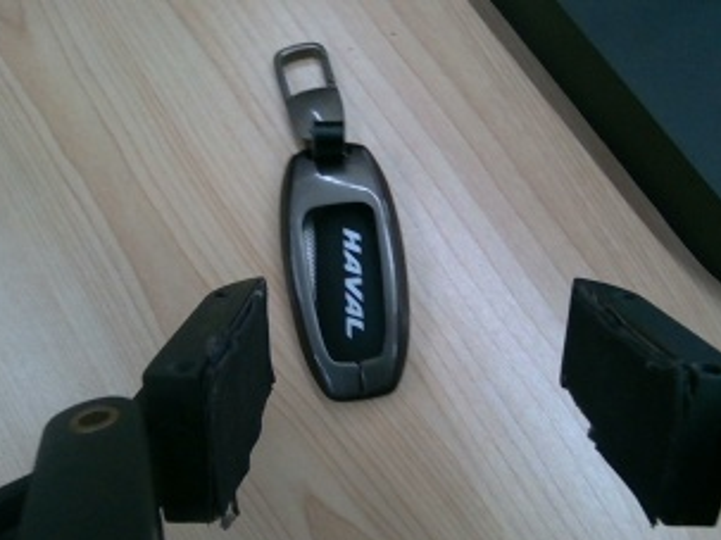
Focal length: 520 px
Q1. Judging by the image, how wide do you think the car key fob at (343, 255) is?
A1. 3.9 centimetres

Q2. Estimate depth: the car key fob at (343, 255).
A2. 17.5 centimetres

